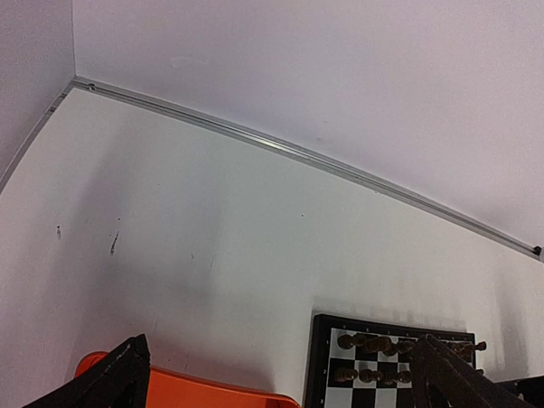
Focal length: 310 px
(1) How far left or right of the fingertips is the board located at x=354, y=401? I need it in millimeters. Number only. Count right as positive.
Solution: 78
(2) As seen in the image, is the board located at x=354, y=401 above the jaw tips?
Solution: no
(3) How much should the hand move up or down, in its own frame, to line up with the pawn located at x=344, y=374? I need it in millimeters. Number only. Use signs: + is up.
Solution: -182
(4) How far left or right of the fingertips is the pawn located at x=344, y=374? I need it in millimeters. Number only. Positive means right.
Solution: 64
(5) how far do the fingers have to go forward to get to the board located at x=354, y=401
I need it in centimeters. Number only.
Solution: 9.5
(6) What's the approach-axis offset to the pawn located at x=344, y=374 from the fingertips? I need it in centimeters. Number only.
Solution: 10.8
